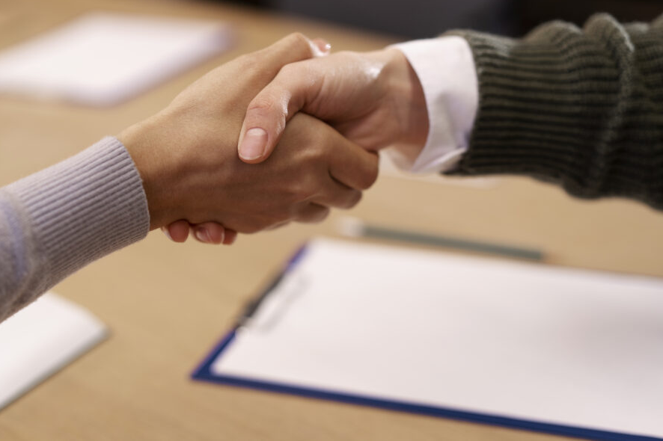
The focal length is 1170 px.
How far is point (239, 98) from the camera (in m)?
0.729
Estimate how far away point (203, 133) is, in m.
0.716
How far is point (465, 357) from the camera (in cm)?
70.6
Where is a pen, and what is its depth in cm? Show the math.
Position in the image: (433, 240)
Edges: (338, 226), (542, 255)
Span in pixels = sqrt((542 - 338)^2 + (255 - 226)^2) = 206 px
Real span: about 14.6 cm
Depth = focal length * real span / span in pixels = 1170 * 14.6 / 206 = 82.9 cm
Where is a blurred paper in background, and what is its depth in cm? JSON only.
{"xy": [96, 59], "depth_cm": 117.6}
